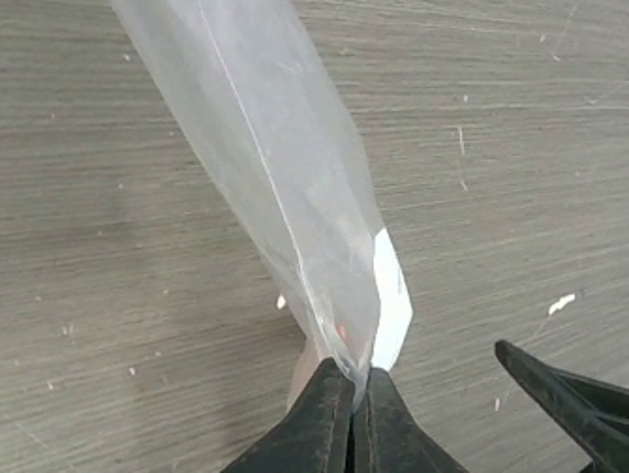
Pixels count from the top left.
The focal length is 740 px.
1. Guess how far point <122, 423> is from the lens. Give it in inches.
About 12 in from the camera.
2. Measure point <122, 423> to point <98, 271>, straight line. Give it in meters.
roughly 0.07 m
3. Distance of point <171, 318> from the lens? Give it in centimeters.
About 33 cm.
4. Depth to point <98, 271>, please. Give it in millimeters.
Roughly 308 mm.
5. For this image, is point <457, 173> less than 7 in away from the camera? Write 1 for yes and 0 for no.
0
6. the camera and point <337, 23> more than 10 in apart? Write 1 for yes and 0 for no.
1
